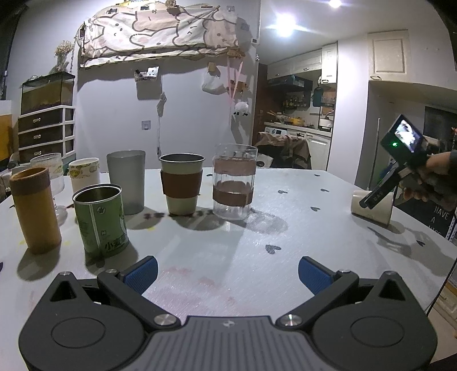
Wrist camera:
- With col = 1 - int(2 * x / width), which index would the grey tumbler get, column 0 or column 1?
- column 1
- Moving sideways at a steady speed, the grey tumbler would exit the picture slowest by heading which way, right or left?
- right
